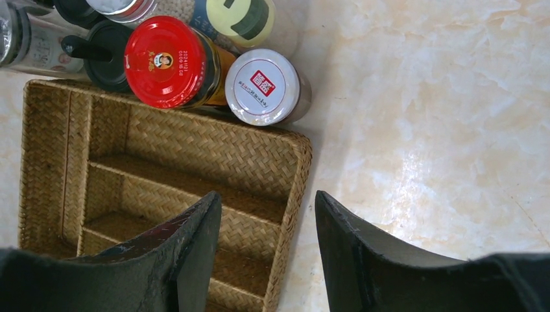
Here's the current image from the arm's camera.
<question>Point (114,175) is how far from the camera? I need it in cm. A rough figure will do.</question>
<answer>38 centimeters</answer>
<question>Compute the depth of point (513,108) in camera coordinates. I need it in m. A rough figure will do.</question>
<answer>0.26 meters</answer>
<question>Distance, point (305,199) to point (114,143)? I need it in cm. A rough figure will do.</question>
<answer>26 centimeters</answer>
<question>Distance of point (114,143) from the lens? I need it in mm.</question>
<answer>366 millimeters</answer>
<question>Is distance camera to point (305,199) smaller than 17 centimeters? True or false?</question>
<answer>false</answer>
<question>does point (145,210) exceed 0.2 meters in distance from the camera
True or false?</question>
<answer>true</answer>
